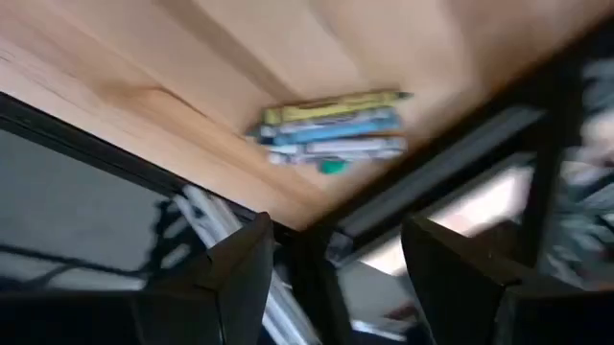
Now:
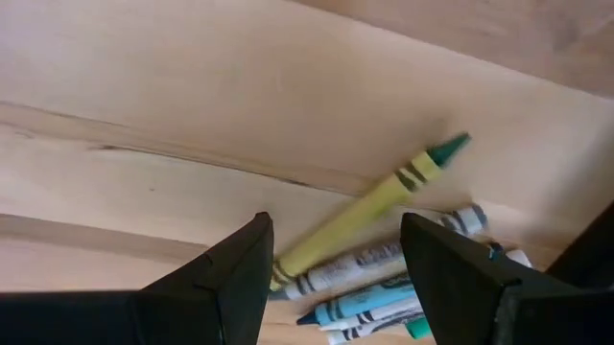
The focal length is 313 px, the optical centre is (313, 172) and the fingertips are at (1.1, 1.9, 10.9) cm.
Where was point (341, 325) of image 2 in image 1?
[283, 149]
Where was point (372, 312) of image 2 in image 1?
[308, 145]
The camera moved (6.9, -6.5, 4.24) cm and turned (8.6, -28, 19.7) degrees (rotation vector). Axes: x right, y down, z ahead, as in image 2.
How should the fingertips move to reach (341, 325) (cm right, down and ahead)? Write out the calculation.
Same point in image 1: (283, 149)
Lens distortion: small
Corrected for the turn = (283, 149) rotated by (-8.6, 28, -19.7) degrees = (442, 180)
Shift in y = 180 - 325 = -145 px
Pixels from centre = 180 - 172 = 8 px
Depth = (focal length × move down - pixels from centre × move ahead) / shift = (313 × (-6.5) - 8 × 4.24) / (-145) = (-2034.5 - 33.92) / (-145) = -2068.42 / (-145) = 14.3 cm
Right of the camera = (x - centre x) × depth / focal length = (341 - 313) × 14.3 / 313 = 1.3 cm
Down from the camera = (y - centre y) × depth / focal length = (325 - 172) × 14.3 / 313 = 7.0 cm
Offset = (right, down, depth) - fingertips = (1.3, 7.0, 14.3) - (1.1, 1.9, 10.9) = (0.2, 5.1, 3.4) cm
Between the fingers? no
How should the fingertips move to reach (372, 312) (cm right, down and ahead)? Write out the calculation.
Same point in image 1: (308, 145)
Lens distortion: small
Corrected for the turn = (308, 145) rotated by (-8.6, 28, -19.7) degrees = (468, 167)
Shift in y = 167 - 312 = -145 px
Pixels from centre = 167 - 172 = -5 px
Depth = (focal length × move down - pixels from centre × move ahead) / shift = (313 × (-6.5) - (-5) × 4.24) / (-145) = (-2034.5 - (-21.2)) / (-145) = -2013.3 / (-145) = 13.9 cm
Right of the camera = (x - centre x) × depth / focal length = (372 - 313) × 13.9 / 313 = 2.6 cm
Down from the camera = (y - centre y) × depth / focal length = (312 - 172) × 13.9 / 313 = 6.2 cm
Offset = (right, down, depth) - fingertips = (2.6, 6.2, 13.9) - (1.1, 1.9, 10.9) = (1.5, 4.3, 3.0) cm
Between the fingers? no
